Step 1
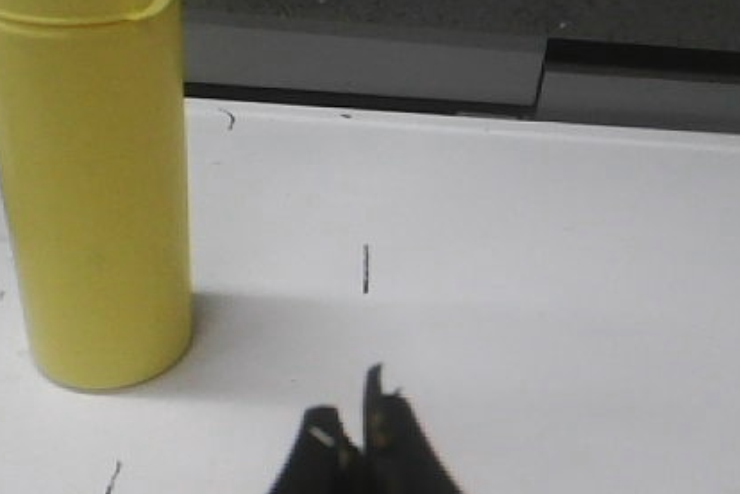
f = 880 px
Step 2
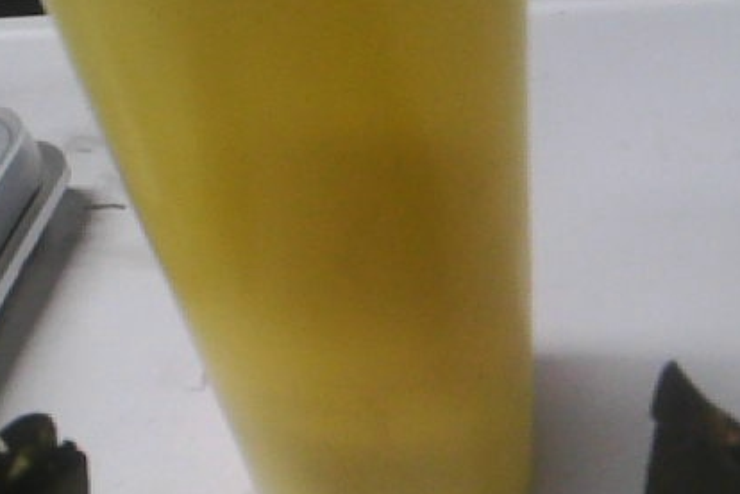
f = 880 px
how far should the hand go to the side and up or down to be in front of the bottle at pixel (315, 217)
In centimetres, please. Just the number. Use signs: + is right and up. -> (-0.7, 3.3)
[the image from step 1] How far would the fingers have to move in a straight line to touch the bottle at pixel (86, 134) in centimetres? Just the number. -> 18.1
